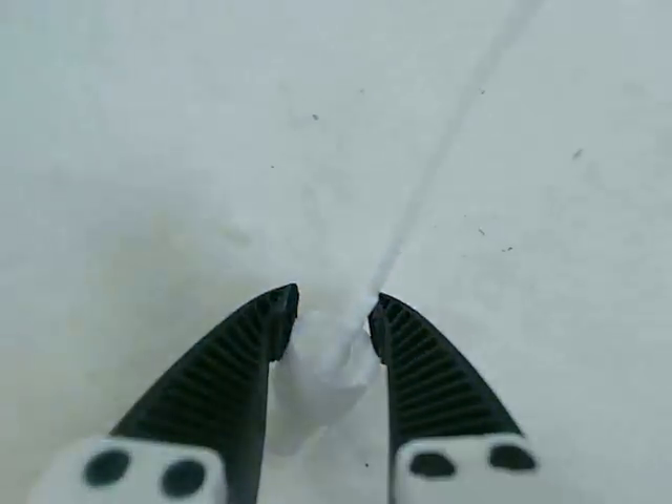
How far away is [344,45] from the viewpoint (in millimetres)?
138

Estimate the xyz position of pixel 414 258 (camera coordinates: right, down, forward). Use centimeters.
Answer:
(2.5, 0.4, 14.4)

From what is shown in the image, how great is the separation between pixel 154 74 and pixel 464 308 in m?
0.120

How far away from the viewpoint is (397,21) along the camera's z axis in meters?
0.134

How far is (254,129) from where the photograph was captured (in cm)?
14.7

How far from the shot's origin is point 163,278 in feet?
0.530

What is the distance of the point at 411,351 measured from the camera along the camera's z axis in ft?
0.363

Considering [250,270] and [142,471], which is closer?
[142,471]

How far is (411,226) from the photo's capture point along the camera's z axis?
0.142 metres

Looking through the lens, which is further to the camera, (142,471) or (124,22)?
(124,22)

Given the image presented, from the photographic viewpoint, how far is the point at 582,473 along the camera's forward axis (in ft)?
0.473

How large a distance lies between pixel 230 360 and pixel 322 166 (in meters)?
0.067

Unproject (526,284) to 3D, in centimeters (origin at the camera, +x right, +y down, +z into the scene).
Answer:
(5.7, 1.1, 13.9)

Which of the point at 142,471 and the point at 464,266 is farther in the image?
the point at 464,266

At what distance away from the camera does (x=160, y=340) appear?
0.166m

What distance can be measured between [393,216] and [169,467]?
0.303ft

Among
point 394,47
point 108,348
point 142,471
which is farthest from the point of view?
point 108,348

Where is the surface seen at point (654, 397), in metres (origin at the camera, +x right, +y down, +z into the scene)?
(0.093, 0.044, 0.137)

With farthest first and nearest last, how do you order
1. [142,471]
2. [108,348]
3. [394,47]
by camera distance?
[108,348], [394,47], [142,471]

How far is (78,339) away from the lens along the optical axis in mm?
172

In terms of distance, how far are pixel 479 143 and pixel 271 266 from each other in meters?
0.073

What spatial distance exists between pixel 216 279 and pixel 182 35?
77 mm
